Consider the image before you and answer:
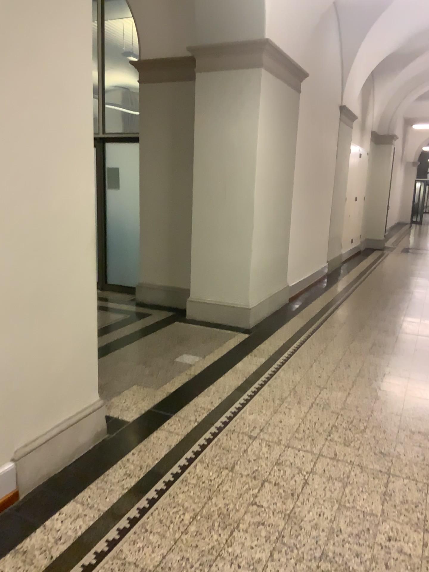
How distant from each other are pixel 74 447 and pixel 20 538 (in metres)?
0.66

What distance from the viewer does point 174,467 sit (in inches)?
105

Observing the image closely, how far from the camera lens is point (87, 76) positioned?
2.56m

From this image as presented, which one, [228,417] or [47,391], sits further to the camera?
[228,417]

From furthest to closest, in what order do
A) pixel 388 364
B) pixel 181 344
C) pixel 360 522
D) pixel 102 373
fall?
1. pixel 181 344
2. pixel 388 364
3. pixel 102 373
4. pixel 360 522

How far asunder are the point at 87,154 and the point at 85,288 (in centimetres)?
75

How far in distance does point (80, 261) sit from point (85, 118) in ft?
2.56

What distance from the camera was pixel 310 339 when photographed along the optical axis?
15.9ft

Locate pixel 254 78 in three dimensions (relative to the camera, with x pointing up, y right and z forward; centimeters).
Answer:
(210, 43, 498)

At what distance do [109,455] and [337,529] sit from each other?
4.26ft

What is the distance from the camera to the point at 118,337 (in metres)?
4.81

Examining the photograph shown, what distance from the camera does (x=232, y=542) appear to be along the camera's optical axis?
211 centimetres

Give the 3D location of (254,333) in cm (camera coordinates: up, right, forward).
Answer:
(-55, 42, 493)

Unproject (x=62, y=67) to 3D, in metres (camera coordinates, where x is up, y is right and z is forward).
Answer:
(1.06, -0.75, 2.38)

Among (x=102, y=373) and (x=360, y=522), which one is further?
(x=102, y=373)

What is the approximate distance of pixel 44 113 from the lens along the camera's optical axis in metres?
2.32

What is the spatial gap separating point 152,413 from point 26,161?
6.08 ft

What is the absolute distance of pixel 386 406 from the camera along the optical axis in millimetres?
3506

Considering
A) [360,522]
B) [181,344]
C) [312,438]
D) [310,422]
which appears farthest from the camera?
[181,344]

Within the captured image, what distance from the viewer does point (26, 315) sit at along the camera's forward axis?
2350 mm

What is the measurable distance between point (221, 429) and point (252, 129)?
3162 millimetres

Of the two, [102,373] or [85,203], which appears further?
[102,373]

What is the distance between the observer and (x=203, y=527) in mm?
2213
